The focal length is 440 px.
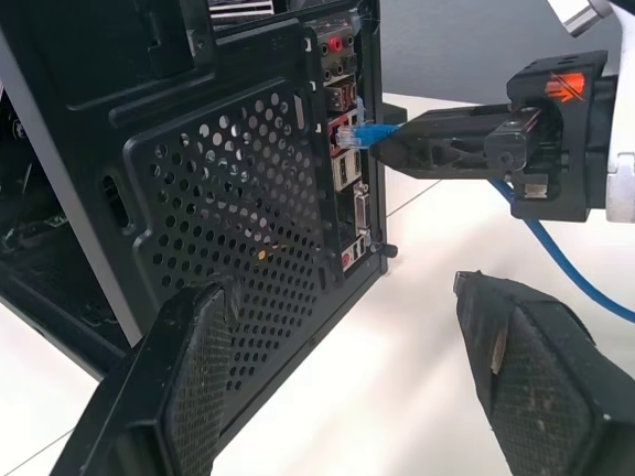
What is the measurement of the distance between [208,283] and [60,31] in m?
0.083

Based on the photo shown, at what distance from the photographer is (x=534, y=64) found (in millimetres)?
171

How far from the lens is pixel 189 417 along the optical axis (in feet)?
0.219

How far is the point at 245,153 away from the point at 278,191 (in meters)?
0.029

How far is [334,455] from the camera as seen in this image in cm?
20.7

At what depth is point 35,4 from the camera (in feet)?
0.360

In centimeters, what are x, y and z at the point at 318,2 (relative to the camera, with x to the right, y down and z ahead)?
(0.0, -11.2, 20.7)

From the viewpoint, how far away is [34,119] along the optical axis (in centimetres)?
11.9

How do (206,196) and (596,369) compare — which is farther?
(206,196)

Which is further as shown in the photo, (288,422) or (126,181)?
(288,422)

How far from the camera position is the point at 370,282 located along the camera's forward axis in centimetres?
30.7

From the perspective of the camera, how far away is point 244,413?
0.737 ft

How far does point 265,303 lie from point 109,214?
0.324 feet

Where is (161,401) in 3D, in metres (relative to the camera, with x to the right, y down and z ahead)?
(-0.022, 0.023, 0.060)

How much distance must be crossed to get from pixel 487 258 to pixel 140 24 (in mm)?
274

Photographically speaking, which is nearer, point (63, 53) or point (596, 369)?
point (596, 369)

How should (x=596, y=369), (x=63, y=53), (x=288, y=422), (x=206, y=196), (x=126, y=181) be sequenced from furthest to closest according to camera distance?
(x=288, y=422) → (x=206, y=196) → (x=126, y=181) → (x=63, y=53) → (x=596, y=369)

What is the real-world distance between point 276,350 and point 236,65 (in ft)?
0.475

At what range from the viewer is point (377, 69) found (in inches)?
9.84

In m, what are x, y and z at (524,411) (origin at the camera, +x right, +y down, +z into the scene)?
(0.034, 0.029, 0.071)

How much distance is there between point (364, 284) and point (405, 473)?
0.424 ft

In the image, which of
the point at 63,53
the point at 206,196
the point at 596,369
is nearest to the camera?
the point at 596,369

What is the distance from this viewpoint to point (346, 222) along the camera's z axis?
26.5cm
